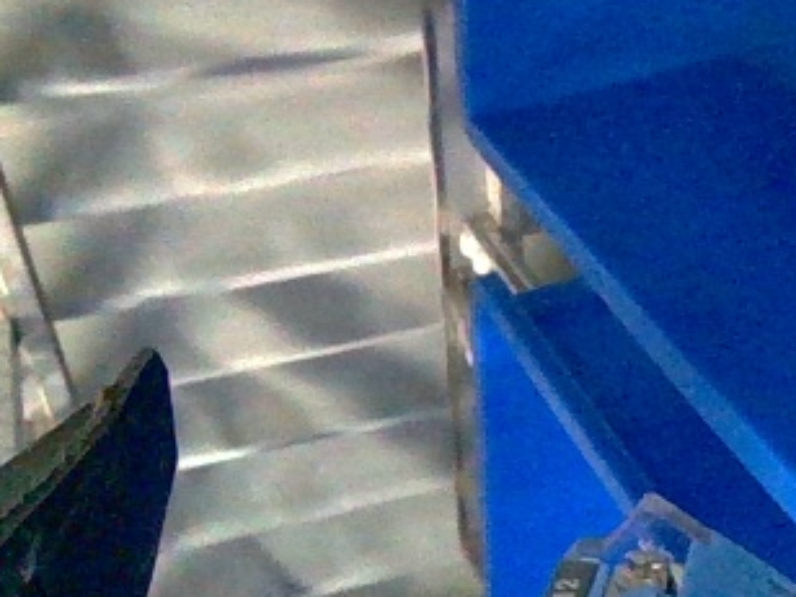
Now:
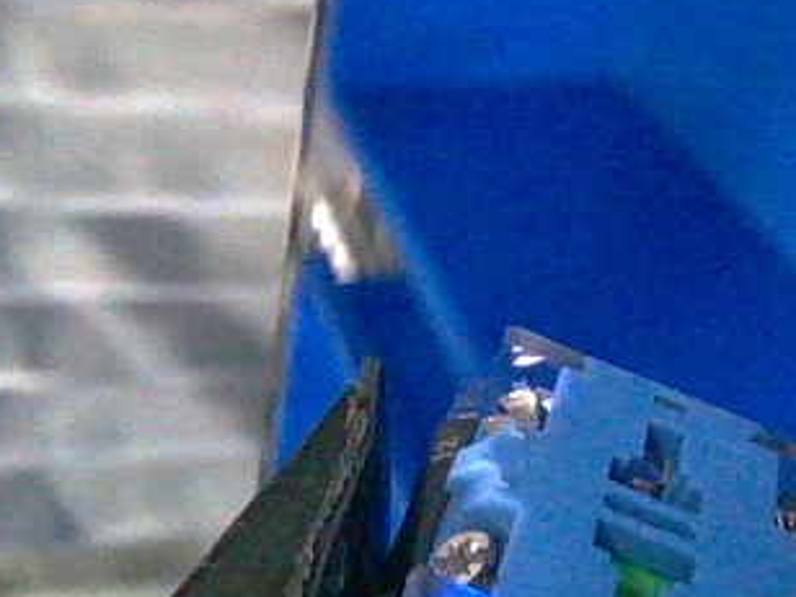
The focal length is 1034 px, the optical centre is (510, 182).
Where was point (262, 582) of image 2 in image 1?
on the gripper
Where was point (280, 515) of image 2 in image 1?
on the gripper
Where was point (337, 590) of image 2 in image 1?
on the gripper
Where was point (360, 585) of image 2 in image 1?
on the gripper
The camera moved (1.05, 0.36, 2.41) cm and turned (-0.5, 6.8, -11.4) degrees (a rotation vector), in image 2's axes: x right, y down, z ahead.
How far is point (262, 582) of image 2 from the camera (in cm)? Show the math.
Match in image 1: it moves with the camera, so can't triangulate
Depth ≈ 6.9 cm
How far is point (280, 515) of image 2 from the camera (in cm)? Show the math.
Match in image 1: it moves with the camera, so can't triangulate
Depth ≈ 7.4 cm
